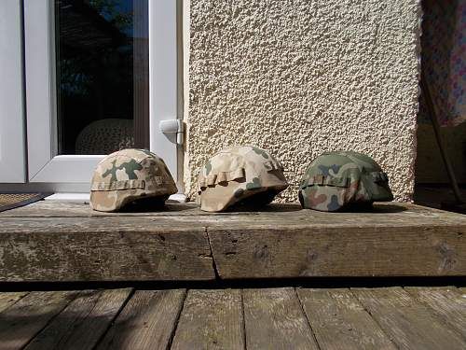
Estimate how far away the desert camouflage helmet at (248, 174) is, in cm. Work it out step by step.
Edges: (197, 183), (288, 183)
Physical size ~ 35.8 cm
Size in the image = 288 - 197 = 91 px
Focal length ~ 370 px
Depth = focal length * physical size / size in the image = 370 * 35.8 / 91 = 145.6 cm
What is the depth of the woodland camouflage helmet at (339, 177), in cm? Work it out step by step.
Edges: (299, 187), (388, 178)
Physical size ~ 35.8 cm
Size in the image = sqrt((388 - 299)**2 + (187 - 178)**2) = 89 px
Depth = focal length * physical size / size in the image = 370 * 35.8 / 89 = 148.8 cm
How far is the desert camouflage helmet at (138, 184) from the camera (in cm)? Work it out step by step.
Edges: (90, 187), (177, 188)
Physical size ~ 35.5 cm
Size in the image = sqrt((177 - 90)**2 + (188 - 187)**2) = 87 px
Depth = focal length * physical size / size in the image = 370 * 35.5 / 87 = 151.0 cm
